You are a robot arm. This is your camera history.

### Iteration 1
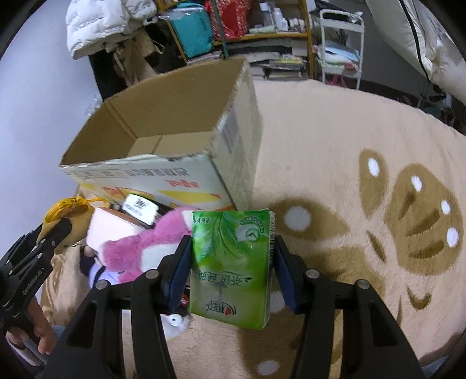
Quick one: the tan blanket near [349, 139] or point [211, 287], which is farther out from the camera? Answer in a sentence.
In this photo, of point [211, 287] and the tan blanket near [349, 139], the more distant one is the tan blanket near [349, 139].
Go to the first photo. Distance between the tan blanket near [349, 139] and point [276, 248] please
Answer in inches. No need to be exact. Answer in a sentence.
Point [276, 248] lies at a distance from the tan blanket near [349, 139] of about 8 inches.
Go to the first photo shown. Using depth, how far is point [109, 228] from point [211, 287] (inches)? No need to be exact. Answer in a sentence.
As the crow flies, point [109, 228] to point [211, 287] is 6 inches.

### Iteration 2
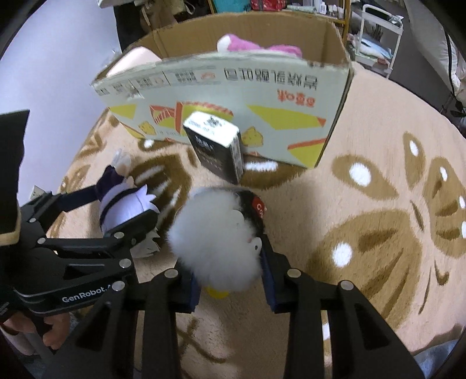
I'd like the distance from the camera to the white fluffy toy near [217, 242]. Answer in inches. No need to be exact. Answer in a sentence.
In camera coordinates, the white fluffy toy near [217, 242] has a depth of 3 inches.
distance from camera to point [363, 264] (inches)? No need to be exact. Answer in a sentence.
The distance from the camera to point [363, 264] is 5 inches.
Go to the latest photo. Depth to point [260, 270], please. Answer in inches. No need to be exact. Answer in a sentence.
Along the camera's viewing axis, point [260, 270] is 4 inches out.
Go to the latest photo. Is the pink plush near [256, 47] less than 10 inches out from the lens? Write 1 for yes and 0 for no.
1
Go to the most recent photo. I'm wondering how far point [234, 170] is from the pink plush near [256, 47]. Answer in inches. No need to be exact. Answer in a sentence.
A straight line from the pink plush near [256, 47] to point [234, 170] would be 5 inches long.
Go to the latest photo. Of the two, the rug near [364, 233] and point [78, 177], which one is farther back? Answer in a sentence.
Between the rug near [364, 233] and point [78, 177], the greater distance from the camera belongs to point [78, 177].
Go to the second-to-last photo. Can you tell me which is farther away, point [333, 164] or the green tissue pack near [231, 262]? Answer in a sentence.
Between point [333, 164] and the green tissue pack near [231, 262], the greater distance from the camera belongs to point [333, 164].
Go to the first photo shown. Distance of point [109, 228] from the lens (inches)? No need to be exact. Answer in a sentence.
The camera's distance to point [109, 228] comes out to 6 inches.
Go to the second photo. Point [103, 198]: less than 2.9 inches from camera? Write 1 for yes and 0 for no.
0
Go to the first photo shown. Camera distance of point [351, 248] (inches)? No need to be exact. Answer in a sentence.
In camera coordinates, point [351, 248] has a depth of 6 inches.
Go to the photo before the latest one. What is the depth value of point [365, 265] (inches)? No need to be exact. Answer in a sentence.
As far as I can tell, point [365, 265] is 5 inches from the camera.
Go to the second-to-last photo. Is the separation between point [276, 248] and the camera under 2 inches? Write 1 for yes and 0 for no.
0
